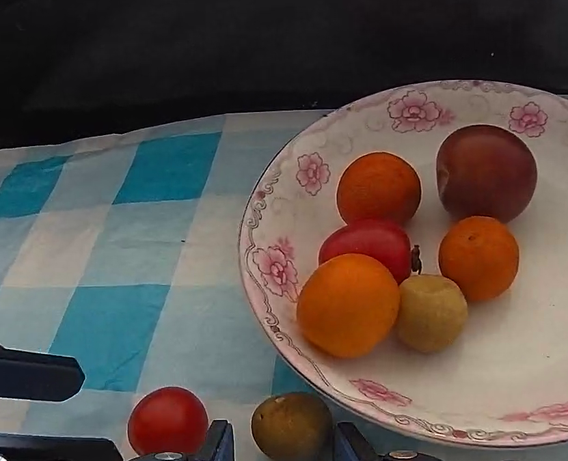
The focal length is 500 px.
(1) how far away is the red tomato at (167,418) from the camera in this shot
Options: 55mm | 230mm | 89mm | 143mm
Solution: 143mm
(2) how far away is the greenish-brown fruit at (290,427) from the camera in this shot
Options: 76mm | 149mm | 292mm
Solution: 149mm
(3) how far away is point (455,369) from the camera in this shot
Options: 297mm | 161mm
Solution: 161mm
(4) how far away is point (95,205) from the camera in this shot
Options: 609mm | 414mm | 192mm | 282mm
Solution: 282mm
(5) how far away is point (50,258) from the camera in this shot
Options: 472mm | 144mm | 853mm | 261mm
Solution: 261mm
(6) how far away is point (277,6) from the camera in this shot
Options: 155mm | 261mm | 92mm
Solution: 261mm
